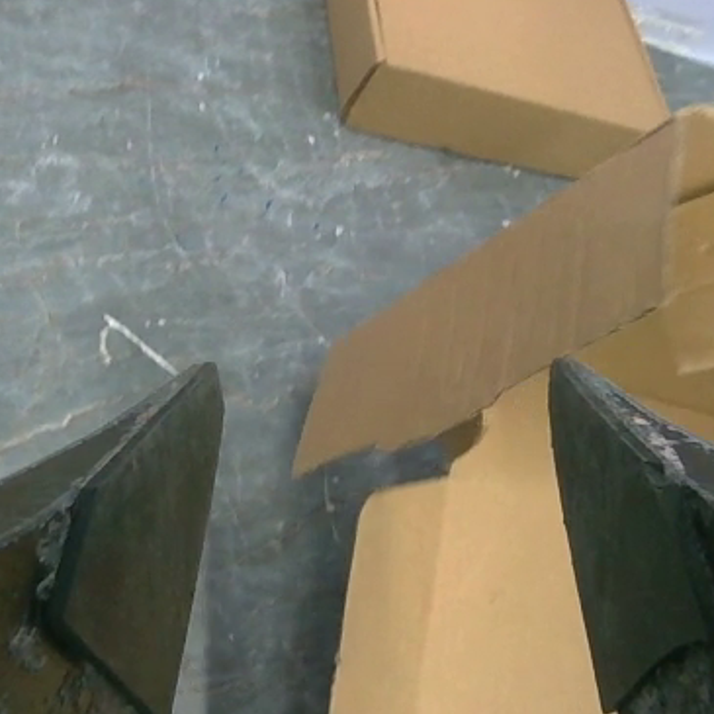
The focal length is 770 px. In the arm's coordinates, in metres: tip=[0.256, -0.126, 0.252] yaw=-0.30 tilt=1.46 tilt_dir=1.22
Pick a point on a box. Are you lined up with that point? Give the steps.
Box: pixel (486, 47)
Where the gripper would land if lowered straight down: (128, 596)
Offset right in the image ~ 0.164 m
Offset up in the image ~ 0.357 m
Image right, in the arm's axes = (cos(yaw), sin(yaw)) = (cos(-0.30), sin(-0.30)) = (0.955, -0.296)
Image up, in the arm's axes = (-sin(yaw), cos(yaw)) = (0.296, 0.955)
Move = offset right * image right + offset up * image up = 0.164 * (0.955, -0.296) + 0.357 * (0.296, 0.955) = (0.262, 0.292) m
Target = tip + move = (0.256, -0.126) + (0.262, 0.292) = (0.518, 0.166) m
Length of the move = sqrt(0.262**2 + 0.292**2) = 0.392 m
Lined up (within 0.02 m)? 0.392 >= 0.02, so no
